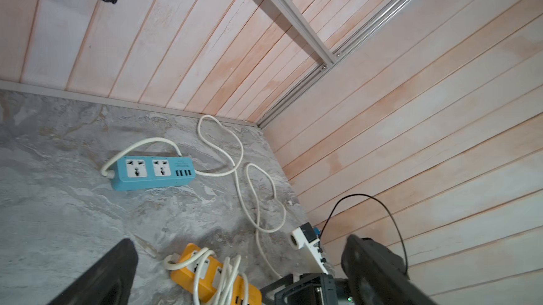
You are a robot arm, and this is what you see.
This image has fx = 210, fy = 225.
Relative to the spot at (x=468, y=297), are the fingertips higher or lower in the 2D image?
higher
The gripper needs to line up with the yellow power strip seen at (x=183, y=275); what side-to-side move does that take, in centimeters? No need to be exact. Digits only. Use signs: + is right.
-9
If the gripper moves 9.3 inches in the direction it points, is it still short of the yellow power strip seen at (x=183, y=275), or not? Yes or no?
no
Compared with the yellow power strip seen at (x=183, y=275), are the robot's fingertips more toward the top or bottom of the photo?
top
